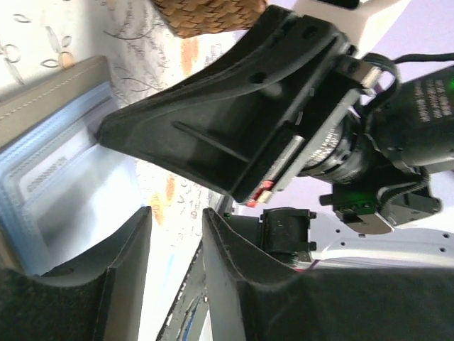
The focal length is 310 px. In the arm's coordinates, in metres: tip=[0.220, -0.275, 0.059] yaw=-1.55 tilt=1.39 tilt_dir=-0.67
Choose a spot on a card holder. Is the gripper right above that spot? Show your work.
Card holder: at (43, 180)
Going straight down, the gripper lands at: (103, 208)
Gap right in the picture ≈ -0.043 m
Gap up in the picture ≈ 0.016 m
Picture right, in the arm's axes = (cos(yaw), sin(yaw)) = (cos(-1.55), sin(-1.55)) = (0.021, -1.000)
Picture up, in the arm's axes = (-sin(yaw), cos(yaw)) = (1.000, 0.021)
Move = gap right × picture right + gap up × picture up = -0.043 × (0.021, -1.000) + 0.016 × (1.000, 0.021) = (0.015, 0.043) m
Goal = tip + move = (0.220, -0.275) + (0.015, 0.043) = (0.235, -0.232) m
Distance to move = √(0.015² + 0.043²) = 0.046 m
Lined up (within 0.02 m)? 0.046 ≥ 0.02, so no
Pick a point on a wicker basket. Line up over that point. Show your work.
Wicker basket: at (198, 17)
Going straight down, the gripper lands at: (103, 208)
Gap right in the picture ≈ 0.093 m
Gap up in the picture ≈ 0.141 m
Picture right, in the arm's axes = (cos(yaw), sin(yaw)) = (cos(-1.55), sin(-1.55)) = (0.021, -1.000)
Picture up, in the arm's axes = (-sin(yaw), cos(yaw)) = (1.000, 0.021)
Move = gap right × picture right + gap up × picture up = 0.093 × (0.021, -1.000) + 0.141 × (1.000, 0.021) = (0.143, -0.090) m
Goal = tip + move = (0.220, -0.275) + (0.143, -0.090) = (0.363, -0.365) m
Distance to move = √(0.143² + (-0.090)²) = 0.169 m
Lined up before moving (within 0.02 m)? 0.169 ≥ 0.02, so no
